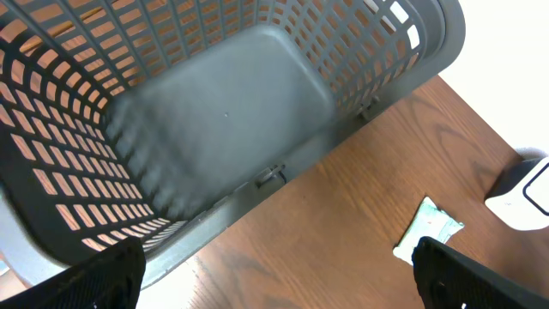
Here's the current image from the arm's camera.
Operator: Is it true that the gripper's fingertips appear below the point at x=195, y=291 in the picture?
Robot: no
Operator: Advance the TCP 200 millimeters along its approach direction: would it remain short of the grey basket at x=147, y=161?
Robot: yes
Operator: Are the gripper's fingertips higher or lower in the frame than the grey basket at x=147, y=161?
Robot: lower
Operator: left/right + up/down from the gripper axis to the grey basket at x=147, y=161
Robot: 21.3 centimeters left / 14.0 centimeters down
